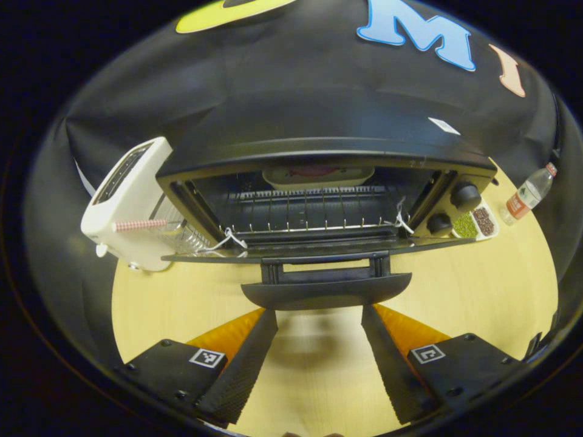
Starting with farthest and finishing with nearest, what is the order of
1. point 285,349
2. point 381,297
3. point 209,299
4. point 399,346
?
point 209,299
point 285,349
point 381,297
point 399,346

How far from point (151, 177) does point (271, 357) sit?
0.356 meters

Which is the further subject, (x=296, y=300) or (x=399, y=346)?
(x=296, y=300)

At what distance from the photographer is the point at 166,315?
0.774 ft

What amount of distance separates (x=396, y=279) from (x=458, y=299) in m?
0.235

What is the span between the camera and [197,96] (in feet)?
1.120

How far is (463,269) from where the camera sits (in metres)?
0.219

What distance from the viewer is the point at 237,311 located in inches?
9.34

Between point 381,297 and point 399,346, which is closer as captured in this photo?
point 399,346

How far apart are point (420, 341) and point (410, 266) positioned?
0.687ft

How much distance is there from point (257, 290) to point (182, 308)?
232 millimetres

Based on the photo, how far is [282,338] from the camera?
213mm

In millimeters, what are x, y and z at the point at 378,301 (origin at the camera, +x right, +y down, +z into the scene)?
(57, 64, 111)

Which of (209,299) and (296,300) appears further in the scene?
(209,299)

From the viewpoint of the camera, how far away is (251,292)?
0.115 m

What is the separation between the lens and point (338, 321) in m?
0.216

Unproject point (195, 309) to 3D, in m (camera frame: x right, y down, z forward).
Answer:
(-0.152, 0.156, 0.243)

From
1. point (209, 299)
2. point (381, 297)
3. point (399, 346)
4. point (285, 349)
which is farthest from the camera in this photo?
point (209, 299)

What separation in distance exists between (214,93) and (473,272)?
2.217 ft

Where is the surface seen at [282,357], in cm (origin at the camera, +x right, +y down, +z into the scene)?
(-2.0, 20.7, 19.3)

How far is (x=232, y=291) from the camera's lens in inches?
10.07

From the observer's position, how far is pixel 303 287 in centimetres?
10.9

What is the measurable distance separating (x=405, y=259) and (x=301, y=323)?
0.188 meters
